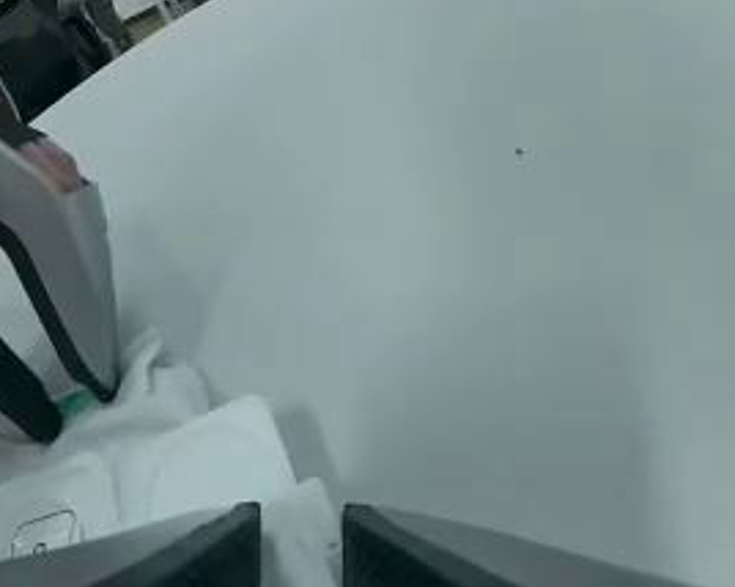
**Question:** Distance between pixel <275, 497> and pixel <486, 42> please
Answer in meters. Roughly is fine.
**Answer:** approx 0.31 m

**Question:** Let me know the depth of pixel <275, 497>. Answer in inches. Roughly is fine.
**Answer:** Roughly 5 in from the viewpoint.

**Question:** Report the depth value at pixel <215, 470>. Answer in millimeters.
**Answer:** Pixel <215, 470> sits about 124 mm away.

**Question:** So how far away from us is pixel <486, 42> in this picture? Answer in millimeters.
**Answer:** 273 mm.

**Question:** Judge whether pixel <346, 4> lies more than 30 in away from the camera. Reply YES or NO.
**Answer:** NO

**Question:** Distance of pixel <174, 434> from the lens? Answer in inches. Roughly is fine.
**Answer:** Approximately 5 in.

